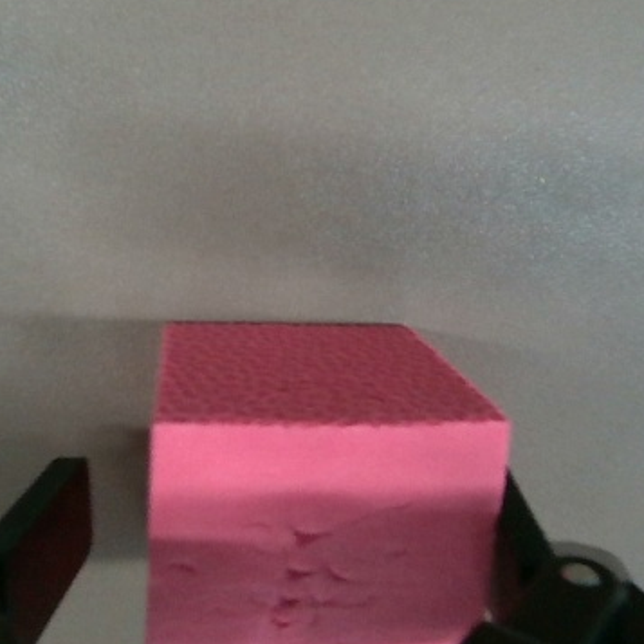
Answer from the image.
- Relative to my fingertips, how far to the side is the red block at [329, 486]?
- right 1.1 centimetres
